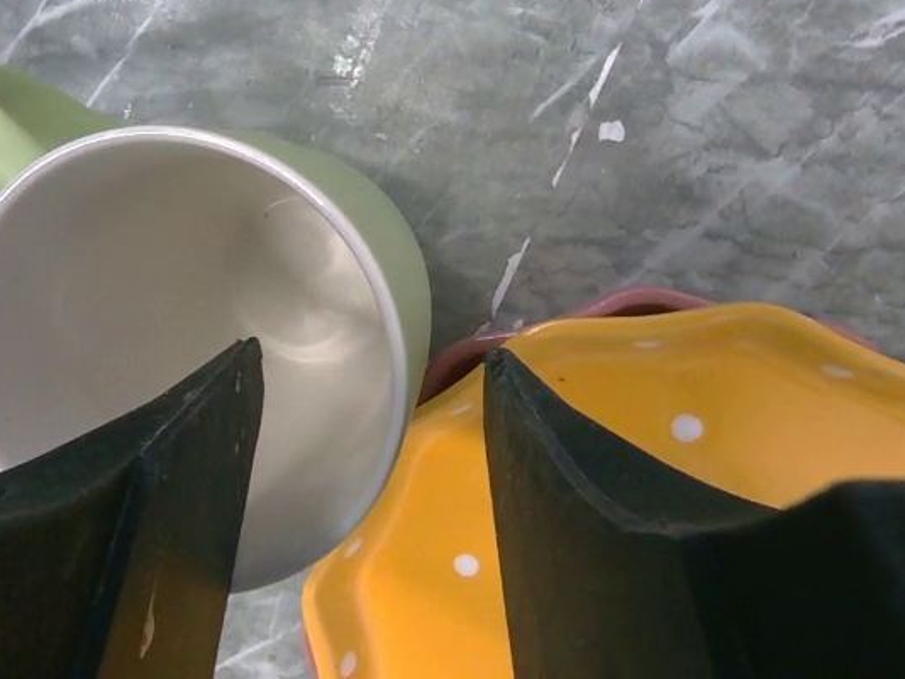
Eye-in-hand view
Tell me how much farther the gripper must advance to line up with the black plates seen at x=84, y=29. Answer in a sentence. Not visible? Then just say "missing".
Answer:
missing
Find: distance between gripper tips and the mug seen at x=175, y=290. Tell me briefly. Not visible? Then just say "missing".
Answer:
roughly 0.063 meters
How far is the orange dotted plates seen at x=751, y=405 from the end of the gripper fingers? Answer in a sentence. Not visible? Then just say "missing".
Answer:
The fingertips are 0.098 meters from the orange dotted plates seen at x=751, y=405.
